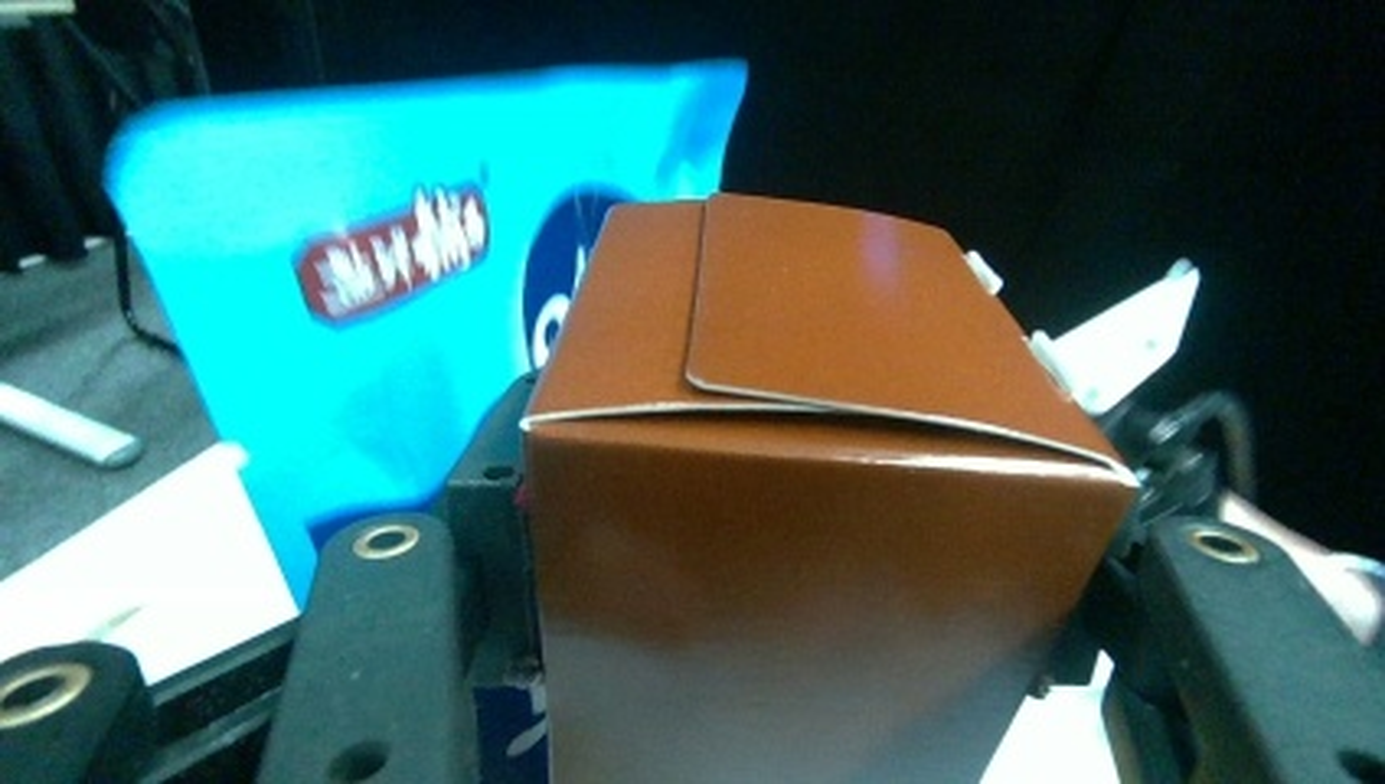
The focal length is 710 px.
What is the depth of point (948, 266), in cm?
10.3
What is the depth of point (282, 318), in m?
0.09
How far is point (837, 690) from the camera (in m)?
0.08
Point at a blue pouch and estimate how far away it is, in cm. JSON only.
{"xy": [377, 308], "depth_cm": 10.3}
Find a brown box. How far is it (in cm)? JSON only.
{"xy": [818, 540], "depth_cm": 6.9}
